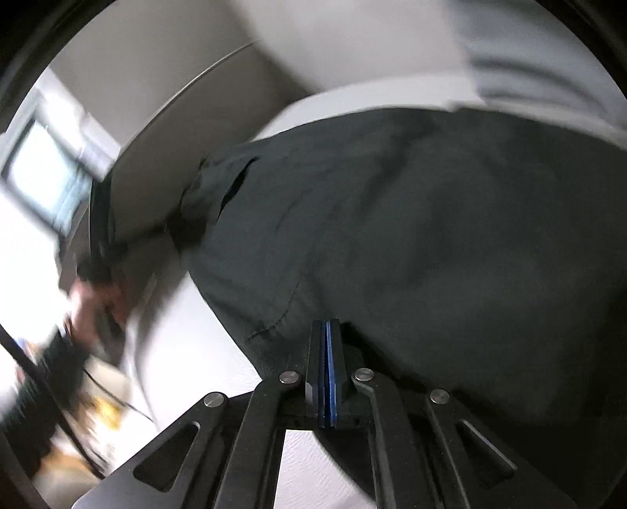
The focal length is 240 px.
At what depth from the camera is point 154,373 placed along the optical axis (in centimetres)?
21.8

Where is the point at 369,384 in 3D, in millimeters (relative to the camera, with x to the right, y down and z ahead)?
(19, 42, 77)

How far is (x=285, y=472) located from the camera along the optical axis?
0.339 feet

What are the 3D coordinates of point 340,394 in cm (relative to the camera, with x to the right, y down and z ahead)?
(0.8, 4.5, 7.6)

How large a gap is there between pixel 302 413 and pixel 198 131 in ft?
1.61

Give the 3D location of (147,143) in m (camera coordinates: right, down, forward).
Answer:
(-0.312, -0.226, 0.325)

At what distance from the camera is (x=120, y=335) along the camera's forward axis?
251 mm

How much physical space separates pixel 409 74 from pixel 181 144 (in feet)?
1.38

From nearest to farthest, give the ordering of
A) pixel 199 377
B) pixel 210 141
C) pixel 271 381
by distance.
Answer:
pixel 271 381, pixel 199 377, pixel 210 141

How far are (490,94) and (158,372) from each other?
47.5 cm

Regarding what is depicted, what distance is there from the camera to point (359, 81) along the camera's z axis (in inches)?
13.33

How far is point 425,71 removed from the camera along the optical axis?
0.816ft

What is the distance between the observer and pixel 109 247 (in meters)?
0.21

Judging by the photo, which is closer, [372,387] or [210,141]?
[372,387]

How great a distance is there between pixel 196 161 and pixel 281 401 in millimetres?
464

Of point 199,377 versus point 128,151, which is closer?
point 199,377

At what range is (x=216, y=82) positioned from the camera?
0.35m

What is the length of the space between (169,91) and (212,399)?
1.955 ft

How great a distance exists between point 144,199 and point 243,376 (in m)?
0.39

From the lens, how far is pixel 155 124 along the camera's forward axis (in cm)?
32.0

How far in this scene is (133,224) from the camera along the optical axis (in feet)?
1.14

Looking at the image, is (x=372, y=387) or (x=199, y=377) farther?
(x=199, y=377)

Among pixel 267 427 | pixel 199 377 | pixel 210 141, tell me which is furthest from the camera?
pixel 210 141
